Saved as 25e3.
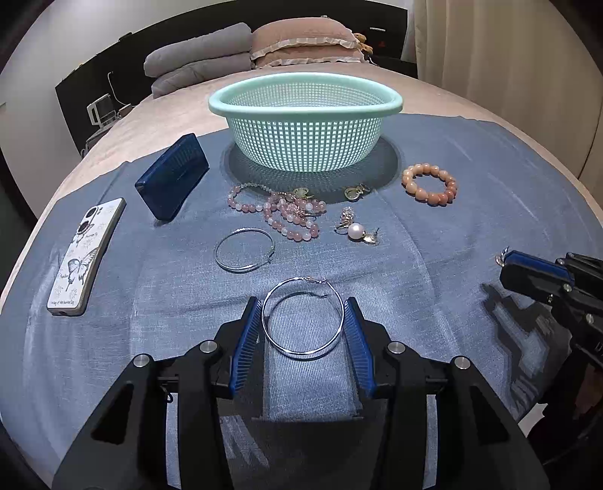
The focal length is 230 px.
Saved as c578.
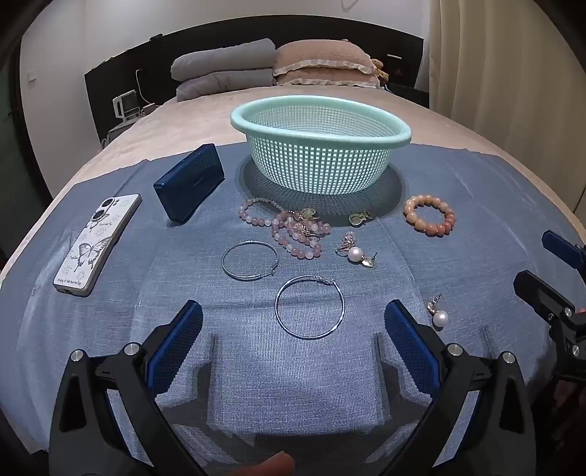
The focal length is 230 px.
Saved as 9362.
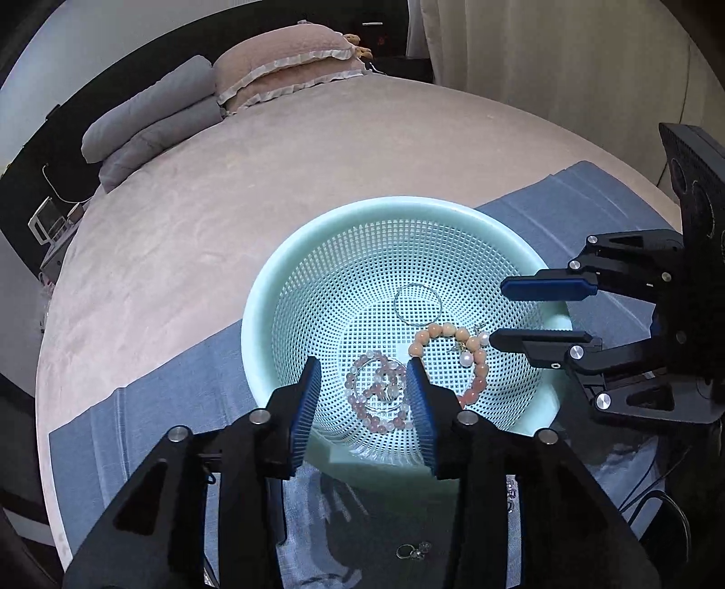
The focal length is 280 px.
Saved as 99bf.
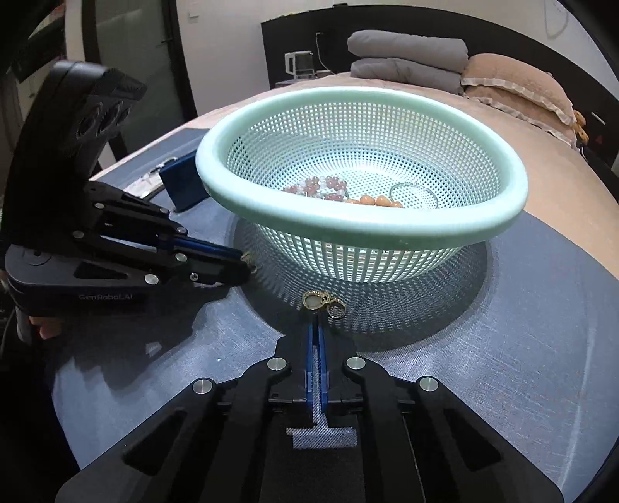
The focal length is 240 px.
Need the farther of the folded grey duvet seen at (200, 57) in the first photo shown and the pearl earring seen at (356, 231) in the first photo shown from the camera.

That would be the folded grey duvet.

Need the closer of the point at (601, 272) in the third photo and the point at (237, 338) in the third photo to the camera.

The point at (601, 272) in the third photo is the nearer one.

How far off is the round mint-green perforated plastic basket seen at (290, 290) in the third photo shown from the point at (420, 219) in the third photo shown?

The distance is about 11.9 cm.

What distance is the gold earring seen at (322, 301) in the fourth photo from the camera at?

Its depth is about 13.4 cm.

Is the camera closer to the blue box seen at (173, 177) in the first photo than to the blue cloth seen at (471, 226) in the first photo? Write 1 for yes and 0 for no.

0

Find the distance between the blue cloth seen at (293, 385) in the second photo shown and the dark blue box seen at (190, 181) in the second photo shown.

~21.2 cm

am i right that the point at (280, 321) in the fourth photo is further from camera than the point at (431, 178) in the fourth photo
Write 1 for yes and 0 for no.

0

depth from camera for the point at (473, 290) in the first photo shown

About 13.4 cm.

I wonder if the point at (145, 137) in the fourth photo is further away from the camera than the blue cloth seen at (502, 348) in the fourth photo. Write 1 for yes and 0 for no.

1

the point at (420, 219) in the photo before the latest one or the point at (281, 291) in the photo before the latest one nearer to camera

Pretty sure it's the point at (281, 291) in the photo before the latest one.

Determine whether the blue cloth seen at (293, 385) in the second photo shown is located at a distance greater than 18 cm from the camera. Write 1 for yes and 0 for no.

0

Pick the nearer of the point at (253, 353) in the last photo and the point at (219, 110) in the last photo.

The point at (253, 353) in the last photo is the nearer one.

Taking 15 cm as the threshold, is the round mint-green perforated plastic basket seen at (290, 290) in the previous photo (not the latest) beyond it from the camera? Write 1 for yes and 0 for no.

1

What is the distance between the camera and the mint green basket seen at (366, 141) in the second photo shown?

16.1 cm, roughly.

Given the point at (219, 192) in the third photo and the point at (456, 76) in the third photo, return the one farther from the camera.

The point at (456, 76) in the third photo.

